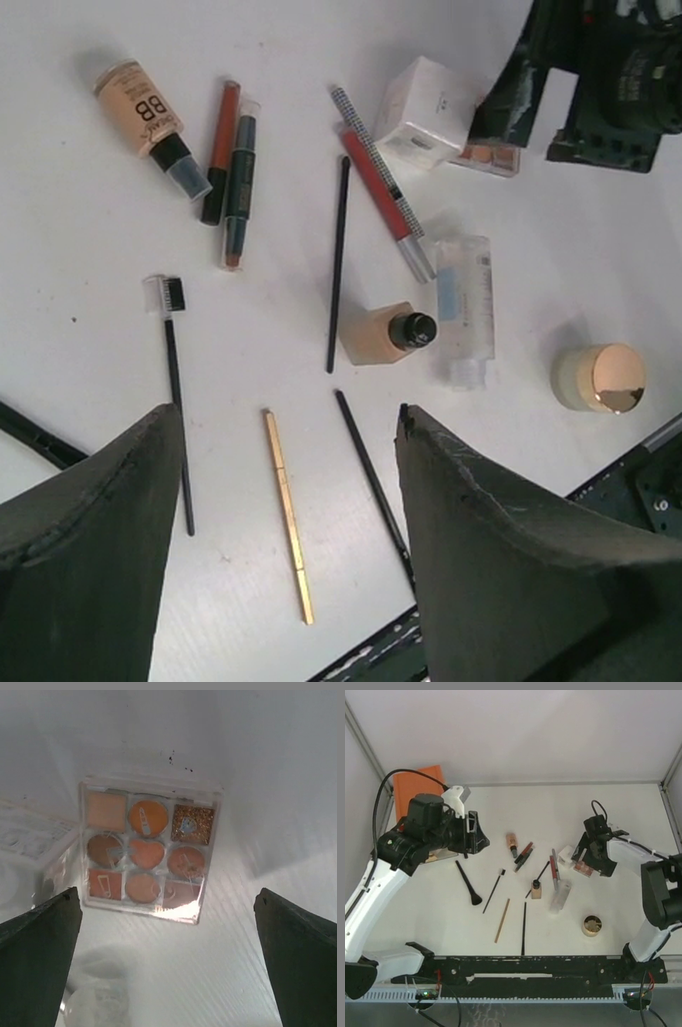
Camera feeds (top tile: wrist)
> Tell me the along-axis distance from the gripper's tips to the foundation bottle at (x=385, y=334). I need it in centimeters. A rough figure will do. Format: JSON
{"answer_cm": 18}
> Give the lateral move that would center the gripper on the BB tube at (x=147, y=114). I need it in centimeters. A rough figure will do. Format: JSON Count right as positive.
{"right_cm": -9}
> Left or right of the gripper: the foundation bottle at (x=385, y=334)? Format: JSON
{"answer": "right"}
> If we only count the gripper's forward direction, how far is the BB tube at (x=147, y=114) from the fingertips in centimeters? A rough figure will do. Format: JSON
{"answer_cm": 28}
